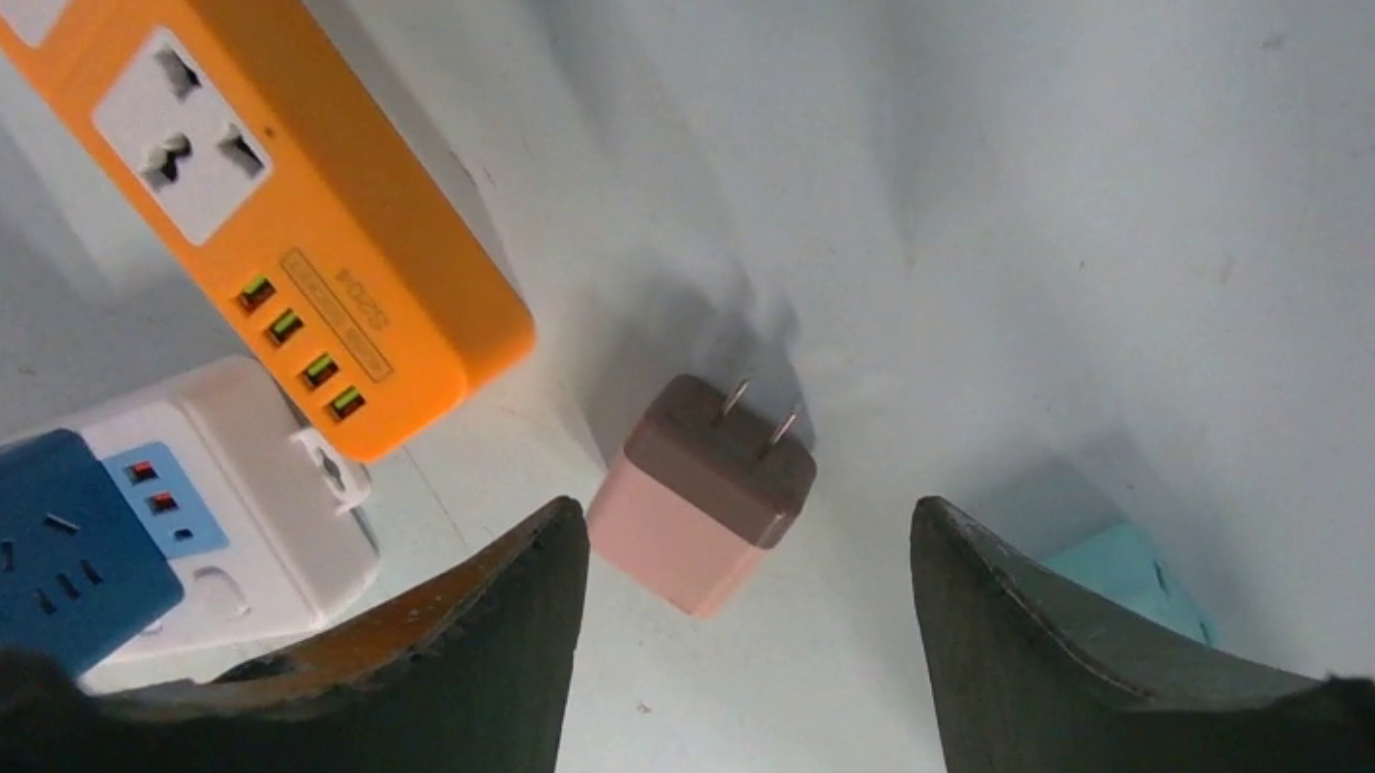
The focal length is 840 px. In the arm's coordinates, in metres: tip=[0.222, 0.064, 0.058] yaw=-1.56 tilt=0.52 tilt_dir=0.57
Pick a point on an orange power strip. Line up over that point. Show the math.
Orange power strip: at (171, 47)
Going straight down, the gripper lands at: (819, 393)
Error right in the image ≈ -0.130 m
Error up in the image ≈ 0.077 m
Image right, in the arm's axes = (cos(yaw), sin(yaw)) = (cos(-1.56), sin(-1.56)) = (0.011, -1.000)
Image up, in the arm's axes = (-sin(yaw), cos(yaw)) = (1.000, 0.011)
Move = error right × image right + error up × image up = -0.130 × (0.011, -1.000) + 0.077 × (1.000, 0.011) = (0.076, 0.131) m
Target = tip + move = (0.222, 0.064) + (0.076, 0.131) = (0.298, 0.195) m
Distance to move = √(0.076² + 0.131²) = 0.151 m
Already lined up (within 0.02 m)? 0.151 ≥ 0.02, so no
